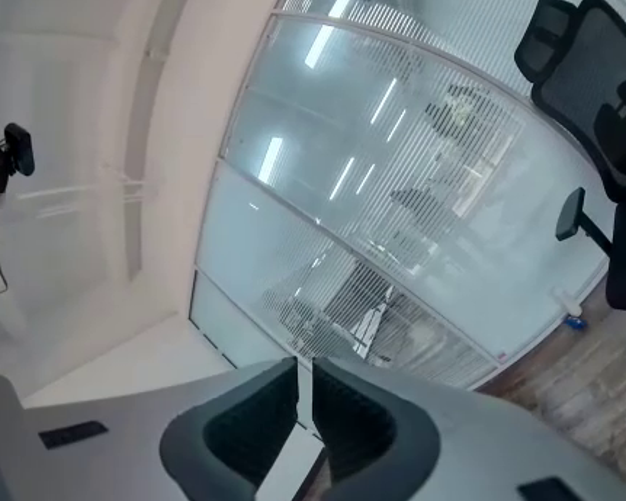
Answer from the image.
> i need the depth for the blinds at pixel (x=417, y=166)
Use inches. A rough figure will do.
35
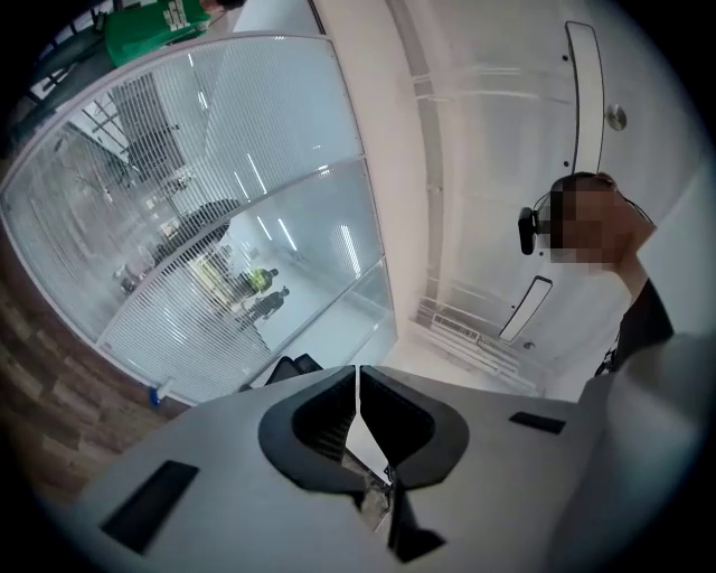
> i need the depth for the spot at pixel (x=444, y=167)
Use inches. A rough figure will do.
64
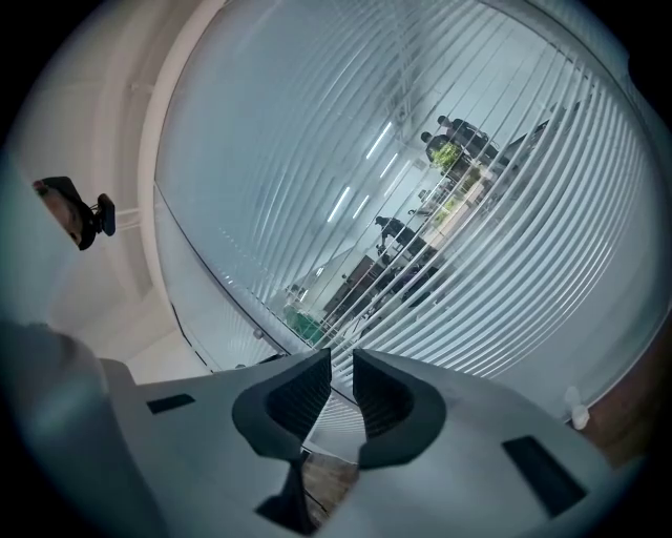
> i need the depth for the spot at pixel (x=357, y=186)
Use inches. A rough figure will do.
9
